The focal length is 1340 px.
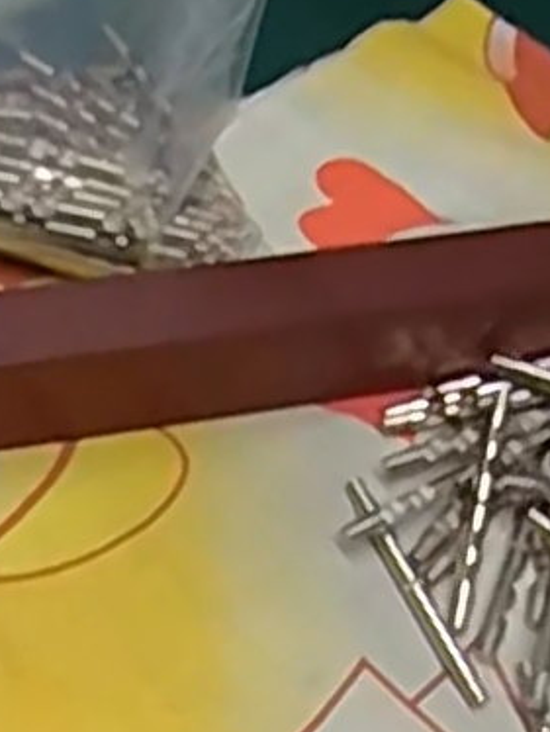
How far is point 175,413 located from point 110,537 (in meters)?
0.044

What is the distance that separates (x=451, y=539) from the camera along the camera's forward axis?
0.359 metres

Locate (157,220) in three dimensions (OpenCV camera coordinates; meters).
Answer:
(-0.034, -0.042, 0.384)

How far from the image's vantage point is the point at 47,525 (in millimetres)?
345

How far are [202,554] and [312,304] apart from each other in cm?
7.5

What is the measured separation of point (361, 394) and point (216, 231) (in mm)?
65

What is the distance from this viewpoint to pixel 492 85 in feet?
1.601

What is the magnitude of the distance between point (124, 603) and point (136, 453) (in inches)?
1.87

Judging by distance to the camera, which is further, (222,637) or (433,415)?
(433,415)

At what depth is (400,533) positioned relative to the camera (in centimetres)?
35.8

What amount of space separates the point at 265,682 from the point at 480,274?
0.131m

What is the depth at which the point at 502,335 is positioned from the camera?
39.3 centimetres

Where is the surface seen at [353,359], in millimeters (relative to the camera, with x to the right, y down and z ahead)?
(22, -2, 384)

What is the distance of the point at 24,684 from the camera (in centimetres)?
31.7

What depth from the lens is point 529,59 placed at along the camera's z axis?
19.32 inches

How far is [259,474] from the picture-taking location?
1.204 ft

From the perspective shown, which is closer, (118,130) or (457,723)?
(457,723)

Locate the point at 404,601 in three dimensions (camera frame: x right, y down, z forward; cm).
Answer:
(3.3, 6.1, 34.9)

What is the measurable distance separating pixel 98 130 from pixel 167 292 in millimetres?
71

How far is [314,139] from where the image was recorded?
45.4cm
